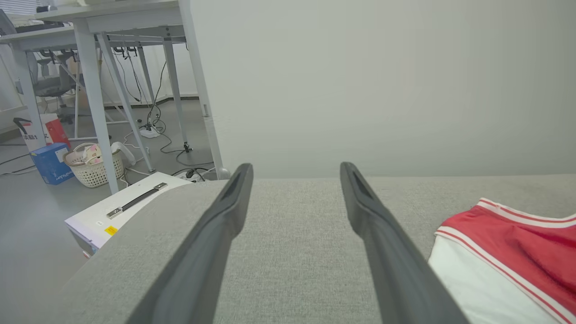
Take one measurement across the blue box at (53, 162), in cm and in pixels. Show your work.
Real span ≈ 19.4 cm
Edge pixels: (47, 145), (61, 182)
Span in pixels = √((61 − 47)² + (182 − 145)²) = 40 px
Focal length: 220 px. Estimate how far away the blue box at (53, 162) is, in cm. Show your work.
Distance from the camera = focal length × real span / span in pixels = 220 × 19.4 / 40 = 106.7 cm
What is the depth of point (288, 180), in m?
0.41
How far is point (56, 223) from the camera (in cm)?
82.0
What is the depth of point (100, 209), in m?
0.63
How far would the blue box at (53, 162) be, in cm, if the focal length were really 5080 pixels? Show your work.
Distance from the camera = focal length × real span / span in pixels = 5080 × 19.4 / 40 = 2463.8 cm
